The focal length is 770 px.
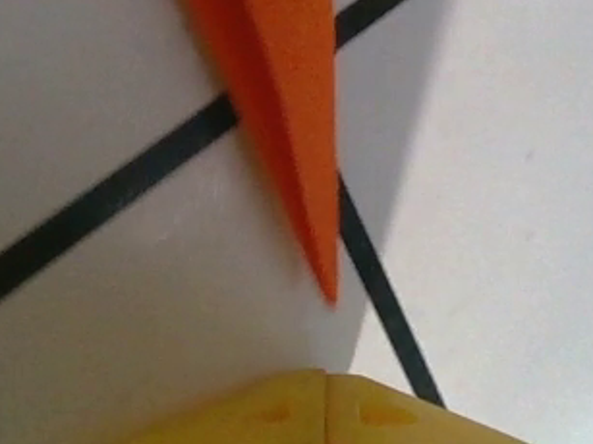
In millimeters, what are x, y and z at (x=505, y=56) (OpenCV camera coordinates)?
(30, -24, 108)

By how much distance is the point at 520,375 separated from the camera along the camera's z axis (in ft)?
0.412

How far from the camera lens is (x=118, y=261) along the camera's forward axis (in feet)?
0.256

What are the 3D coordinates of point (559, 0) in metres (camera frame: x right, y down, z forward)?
(0.040, -0.034, 0.113)

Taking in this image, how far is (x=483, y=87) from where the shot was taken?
0.106 m

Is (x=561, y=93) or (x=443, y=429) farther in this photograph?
(x=561, y=93)

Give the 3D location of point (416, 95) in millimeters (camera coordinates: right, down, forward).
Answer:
(16, -17, 98)

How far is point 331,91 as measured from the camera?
0.286ft

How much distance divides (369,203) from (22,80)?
46 millimetres

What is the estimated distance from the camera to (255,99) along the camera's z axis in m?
0.082

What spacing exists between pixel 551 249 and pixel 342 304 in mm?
45

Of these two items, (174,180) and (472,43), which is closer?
(174,180)

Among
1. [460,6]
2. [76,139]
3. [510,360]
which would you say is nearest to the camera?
[76,139]

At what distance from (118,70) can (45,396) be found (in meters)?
0.032

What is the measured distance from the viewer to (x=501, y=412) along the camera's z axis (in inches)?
4.87

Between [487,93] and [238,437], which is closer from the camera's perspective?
[238,437]

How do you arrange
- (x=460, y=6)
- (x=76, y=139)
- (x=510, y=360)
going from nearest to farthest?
(x=76, y=139)
(x=460, y=6)
(x=510, y=360)

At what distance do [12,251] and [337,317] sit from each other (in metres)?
0.042

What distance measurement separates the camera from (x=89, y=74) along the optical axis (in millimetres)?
72

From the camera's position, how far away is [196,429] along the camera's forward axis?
3.15 inches

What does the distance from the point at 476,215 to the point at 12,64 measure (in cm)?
6.9

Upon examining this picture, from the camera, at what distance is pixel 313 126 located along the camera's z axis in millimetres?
86
